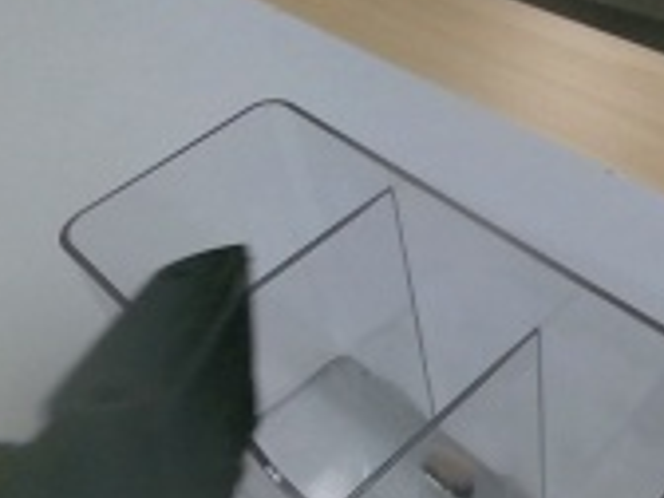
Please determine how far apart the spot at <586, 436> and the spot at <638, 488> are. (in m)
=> ~0.015 m
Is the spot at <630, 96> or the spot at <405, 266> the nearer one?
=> The spot at <405, 266> is closest.
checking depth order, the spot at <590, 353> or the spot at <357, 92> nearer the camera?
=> Should be the spot at <590, 353>.
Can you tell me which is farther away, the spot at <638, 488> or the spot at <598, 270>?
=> The spot at <598, 270> sits farther back.
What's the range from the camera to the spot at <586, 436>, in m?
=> 0.178 m.
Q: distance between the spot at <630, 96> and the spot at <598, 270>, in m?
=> Looks like 0.131 m.
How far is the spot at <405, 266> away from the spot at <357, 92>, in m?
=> 0.188 m or so.
